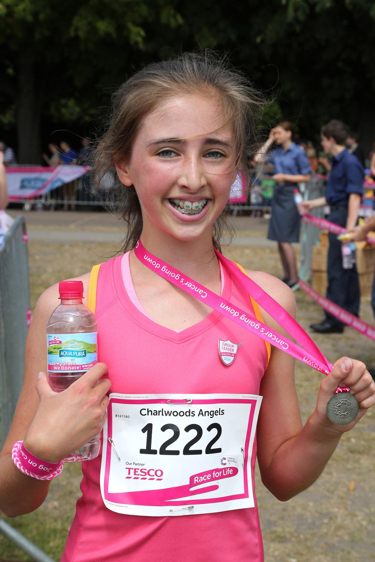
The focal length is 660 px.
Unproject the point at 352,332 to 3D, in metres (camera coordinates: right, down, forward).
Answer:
(1.91, 0.60, 7.70)

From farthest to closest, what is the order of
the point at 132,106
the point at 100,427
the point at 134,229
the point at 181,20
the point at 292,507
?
the point at 181,20, the point at 292,507, the point at 134,229, the point at 132,106, the point at 100,427

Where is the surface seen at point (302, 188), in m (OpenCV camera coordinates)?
(1.62, -1.29, 9.34)

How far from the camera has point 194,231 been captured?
5.61ft

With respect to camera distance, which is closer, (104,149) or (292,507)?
(104,149)

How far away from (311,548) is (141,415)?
2364 millimetres

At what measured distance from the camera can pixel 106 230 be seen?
1458 cm

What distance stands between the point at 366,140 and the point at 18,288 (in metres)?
17.7

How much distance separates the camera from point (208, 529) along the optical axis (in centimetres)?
161

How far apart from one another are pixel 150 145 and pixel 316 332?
6157 millimetres

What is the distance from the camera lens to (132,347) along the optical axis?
5.39ft

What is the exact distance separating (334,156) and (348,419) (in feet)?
20.6

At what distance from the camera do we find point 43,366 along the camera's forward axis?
1.67 m

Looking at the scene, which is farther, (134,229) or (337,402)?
(134,229)

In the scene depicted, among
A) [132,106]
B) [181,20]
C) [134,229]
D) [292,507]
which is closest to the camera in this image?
[132,106]

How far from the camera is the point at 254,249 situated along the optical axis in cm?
1252

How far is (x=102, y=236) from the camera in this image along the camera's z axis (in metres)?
13.6

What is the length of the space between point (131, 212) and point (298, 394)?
385 cm

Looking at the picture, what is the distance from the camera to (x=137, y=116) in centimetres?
177

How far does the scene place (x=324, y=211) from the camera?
13.4 metres

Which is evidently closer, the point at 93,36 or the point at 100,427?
the point at 100,427

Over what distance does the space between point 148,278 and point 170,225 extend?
0.18 meters

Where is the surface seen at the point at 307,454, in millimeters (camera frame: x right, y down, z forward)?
(306, 441, 1690)
